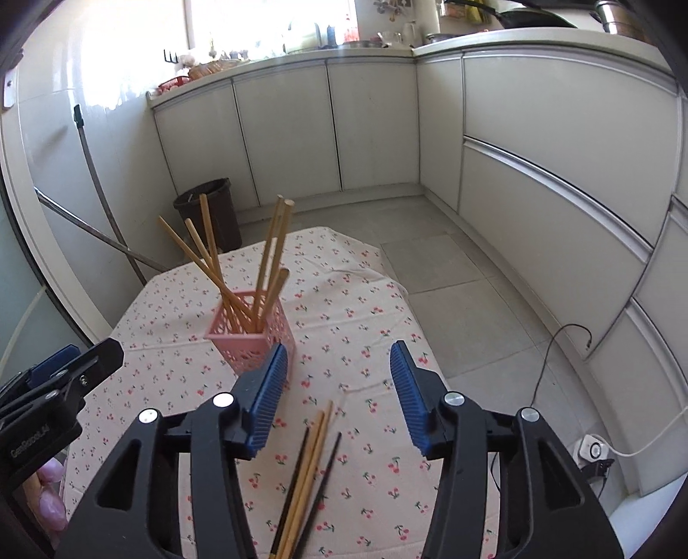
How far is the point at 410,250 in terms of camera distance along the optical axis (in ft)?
3.14

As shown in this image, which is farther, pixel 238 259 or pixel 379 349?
pixel 238 259

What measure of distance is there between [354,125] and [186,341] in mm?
1074

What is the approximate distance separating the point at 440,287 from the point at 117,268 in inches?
40.66

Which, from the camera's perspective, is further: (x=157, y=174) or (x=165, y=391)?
(x=157, y=174)

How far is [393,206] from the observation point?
124.1 centimetres

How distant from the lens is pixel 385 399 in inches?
11.25

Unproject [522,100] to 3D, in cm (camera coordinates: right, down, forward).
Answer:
(46.0, -46.2, 42.3)

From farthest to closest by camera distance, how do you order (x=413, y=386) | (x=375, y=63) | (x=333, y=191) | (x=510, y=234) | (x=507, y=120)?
1. (x=333, y=191)
2. (x=375, y=63)
3. (x=510, y=234)
4. (x=507, y=120)
5. (x=413, y=386)

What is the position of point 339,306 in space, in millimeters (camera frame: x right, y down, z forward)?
(0, 35, 411)

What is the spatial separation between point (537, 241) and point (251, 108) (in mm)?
1148

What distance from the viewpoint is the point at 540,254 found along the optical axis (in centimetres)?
54.7

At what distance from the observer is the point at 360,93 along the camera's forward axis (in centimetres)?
92.5

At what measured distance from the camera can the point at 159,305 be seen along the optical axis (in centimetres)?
45.6

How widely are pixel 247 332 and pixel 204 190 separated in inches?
39.23

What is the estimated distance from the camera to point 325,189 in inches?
47.85

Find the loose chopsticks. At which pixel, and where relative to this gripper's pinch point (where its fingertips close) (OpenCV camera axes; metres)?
(307, 477), offset (-0.034, 0.162, 0.089)

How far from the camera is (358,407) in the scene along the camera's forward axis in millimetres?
281
